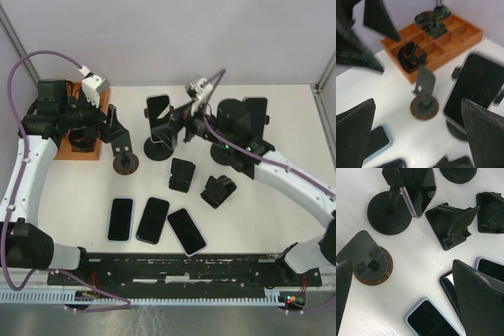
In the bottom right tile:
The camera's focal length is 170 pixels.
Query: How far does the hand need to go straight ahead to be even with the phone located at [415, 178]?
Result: 5.7 in forward.
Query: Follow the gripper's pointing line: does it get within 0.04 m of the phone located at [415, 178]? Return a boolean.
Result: True
